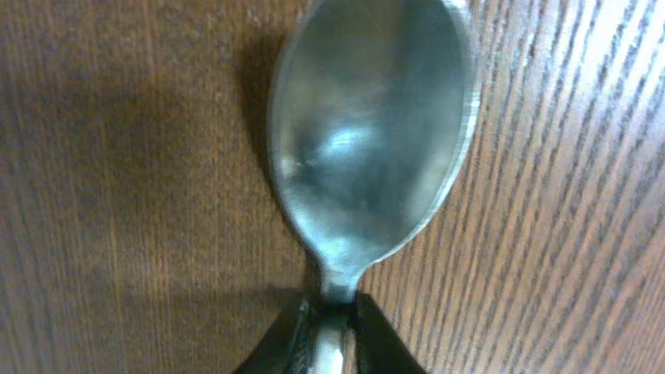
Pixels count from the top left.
Query: What is the distance between the camera and the spot at x=612, y=136? Measure in mm. Reply in plain English.
Result: The camera's distance to the spot at x=612, y=136 comes out to 83 mm.
Query: What is the distance between the camera and the spot at x=499, y=220? Measure in mm. Reply in plain English.
Result: The camera's distance to the spot at x=499, y=220 comes out to 90 mm.
Query: What is the distance between the camera and the spot at x=368, y=220? Measure in mm. Reply in plain English.
Result: The camera's distance to the spot at x=368, y=220 comes out to 87 mm.
